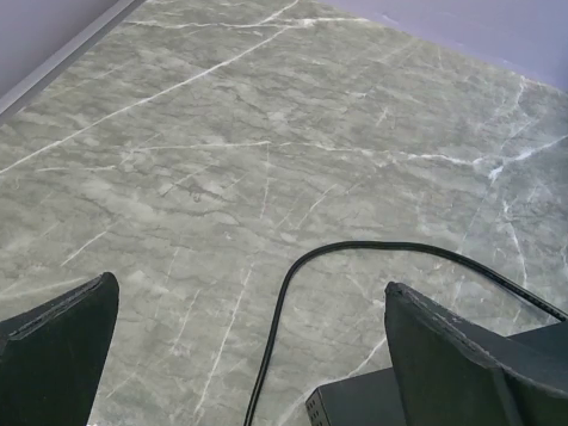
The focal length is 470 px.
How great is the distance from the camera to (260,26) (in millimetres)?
421

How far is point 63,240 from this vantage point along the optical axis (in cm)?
25.3

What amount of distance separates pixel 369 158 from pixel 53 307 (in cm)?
26.7

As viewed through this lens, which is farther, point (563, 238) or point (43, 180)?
point (563, 238)

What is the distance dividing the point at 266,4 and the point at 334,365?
349 mm

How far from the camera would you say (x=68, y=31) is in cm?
39.7

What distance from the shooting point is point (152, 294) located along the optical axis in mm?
243

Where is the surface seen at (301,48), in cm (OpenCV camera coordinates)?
(1.5, -14.2, 41.2)

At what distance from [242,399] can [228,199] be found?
4.85 inches

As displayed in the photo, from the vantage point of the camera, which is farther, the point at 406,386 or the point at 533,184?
the point at 533,184

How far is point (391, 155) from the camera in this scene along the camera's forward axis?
34.7cm

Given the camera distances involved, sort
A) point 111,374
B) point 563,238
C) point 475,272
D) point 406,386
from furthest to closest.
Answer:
point 563,238 > point 475,272 > point 111,374 > point 406,386

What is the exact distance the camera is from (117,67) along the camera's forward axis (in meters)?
0.352

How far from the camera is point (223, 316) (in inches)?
9.58

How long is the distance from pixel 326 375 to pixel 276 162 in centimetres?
14.7

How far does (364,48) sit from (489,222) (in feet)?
0.659

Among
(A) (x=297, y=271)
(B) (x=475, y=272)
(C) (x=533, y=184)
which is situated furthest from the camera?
(C) (x=533, y=184)

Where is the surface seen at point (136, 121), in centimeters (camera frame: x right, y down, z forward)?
(-10.2, -6.3, 32.1)

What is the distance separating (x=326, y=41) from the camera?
1.401 ft

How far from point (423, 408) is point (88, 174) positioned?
0.794 feet

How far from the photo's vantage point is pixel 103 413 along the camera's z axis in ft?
0.665

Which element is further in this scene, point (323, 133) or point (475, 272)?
point (323, 133)

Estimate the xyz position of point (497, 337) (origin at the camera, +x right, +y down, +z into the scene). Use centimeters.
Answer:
(4.5, 2.6, 9.9)
